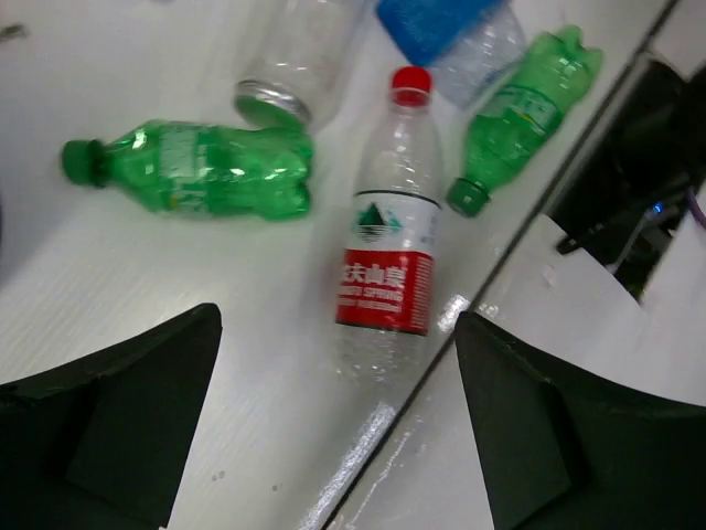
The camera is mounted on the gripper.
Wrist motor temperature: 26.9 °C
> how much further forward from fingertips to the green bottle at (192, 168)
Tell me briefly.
0.127 meters from the fingertips.
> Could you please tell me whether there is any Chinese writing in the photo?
Yes, there is Chinese writing on a label.
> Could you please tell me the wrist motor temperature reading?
26.9 °C
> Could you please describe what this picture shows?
Several plastic bottles, some green and some clear, and a clear container with a metallic lid lie on a pale surface, with two dark gripper fingers at the lower edge.
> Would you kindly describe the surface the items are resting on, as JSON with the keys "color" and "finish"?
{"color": "white or pale grey", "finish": "smooth and slightly shiny"}
